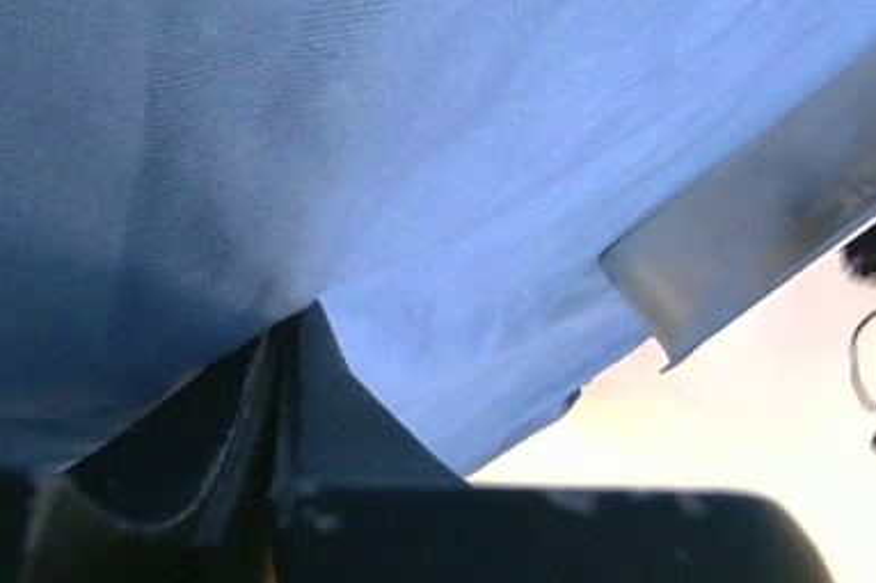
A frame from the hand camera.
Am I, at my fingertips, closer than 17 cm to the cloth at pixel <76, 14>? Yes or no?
yes

